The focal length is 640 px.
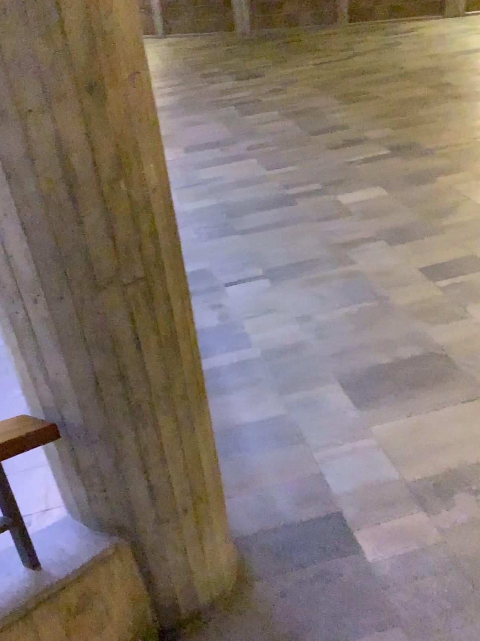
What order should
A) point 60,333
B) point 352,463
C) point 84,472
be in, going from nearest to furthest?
1. point 60,333
2. point 84,472
3. point 352,463

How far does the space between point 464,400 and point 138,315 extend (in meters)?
2.02

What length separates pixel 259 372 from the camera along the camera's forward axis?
3403 millimetres

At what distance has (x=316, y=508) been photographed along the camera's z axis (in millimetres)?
2604

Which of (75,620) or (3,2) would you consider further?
(75,620)

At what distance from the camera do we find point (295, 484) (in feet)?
8.95

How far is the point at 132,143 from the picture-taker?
141 centimetres

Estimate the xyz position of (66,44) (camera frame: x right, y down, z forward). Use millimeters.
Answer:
(-335, -533, 1213)

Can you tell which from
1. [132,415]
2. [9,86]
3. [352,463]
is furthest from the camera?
[352,463]

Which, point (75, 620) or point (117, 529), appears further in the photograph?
point (117, 529)

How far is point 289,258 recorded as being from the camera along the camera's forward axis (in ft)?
14.6

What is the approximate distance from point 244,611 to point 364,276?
241 centimetres

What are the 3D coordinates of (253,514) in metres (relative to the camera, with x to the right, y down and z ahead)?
(0.05, 0.79, 2.61)

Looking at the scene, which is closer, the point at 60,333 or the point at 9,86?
the point at 9,86

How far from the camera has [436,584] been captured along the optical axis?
2285 millimetres

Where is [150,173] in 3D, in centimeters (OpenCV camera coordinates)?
(-21, -34, 147)

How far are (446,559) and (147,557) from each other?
1099mm

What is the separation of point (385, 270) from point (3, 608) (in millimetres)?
3213

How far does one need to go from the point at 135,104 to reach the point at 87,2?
24 cm

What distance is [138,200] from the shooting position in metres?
1.45

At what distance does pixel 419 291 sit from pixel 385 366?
79cm

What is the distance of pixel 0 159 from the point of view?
1.30 m

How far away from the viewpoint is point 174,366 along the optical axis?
1.76 metres
